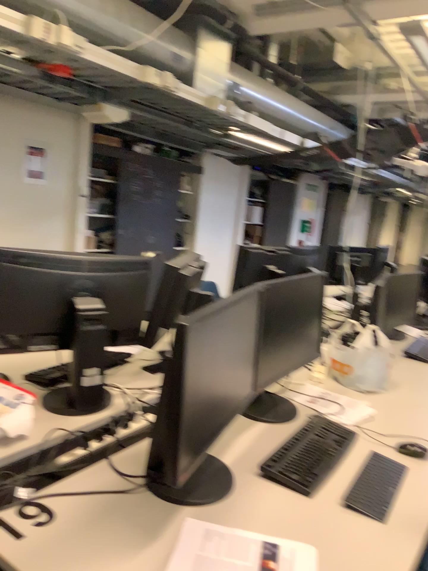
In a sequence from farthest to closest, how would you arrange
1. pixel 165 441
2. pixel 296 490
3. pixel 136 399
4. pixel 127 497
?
pixel 136 399 → pixel 296 490 → pixel 127 497 → pixel 165 441

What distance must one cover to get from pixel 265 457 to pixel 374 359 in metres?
0.89

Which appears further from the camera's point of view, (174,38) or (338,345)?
(174,38)

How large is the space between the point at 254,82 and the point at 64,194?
7.17 feet

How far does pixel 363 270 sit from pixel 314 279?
260cm

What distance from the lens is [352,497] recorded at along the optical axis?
1.27 m

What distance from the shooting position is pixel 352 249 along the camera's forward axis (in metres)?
4.25

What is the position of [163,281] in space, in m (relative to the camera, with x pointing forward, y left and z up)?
(1.87, 0.21, 0.01)

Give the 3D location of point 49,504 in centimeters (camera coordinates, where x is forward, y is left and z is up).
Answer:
(113, 39, -52)

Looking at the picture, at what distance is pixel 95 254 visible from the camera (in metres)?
1.73

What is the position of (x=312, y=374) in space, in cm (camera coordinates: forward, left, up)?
(221, -45, -42)

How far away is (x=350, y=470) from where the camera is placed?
1.41 meters

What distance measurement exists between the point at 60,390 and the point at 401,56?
364 cm

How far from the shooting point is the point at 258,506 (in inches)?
47.2

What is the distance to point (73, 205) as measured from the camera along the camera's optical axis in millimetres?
4938

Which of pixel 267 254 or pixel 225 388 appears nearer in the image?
pixel 225 388

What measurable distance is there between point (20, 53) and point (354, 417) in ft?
7.65

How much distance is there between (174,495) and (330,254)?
10.1 feet

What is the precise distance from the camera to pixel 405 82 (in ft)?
12.8

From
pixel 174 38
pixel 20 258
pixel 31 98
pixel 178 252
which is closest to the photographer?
pixel 20 258

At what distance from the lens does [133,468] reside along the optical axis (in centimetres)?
132

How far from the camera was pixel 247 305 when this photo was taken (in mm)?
1334

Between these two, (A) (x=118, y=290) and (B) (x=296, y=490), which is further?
(A) (x=118, y=290)
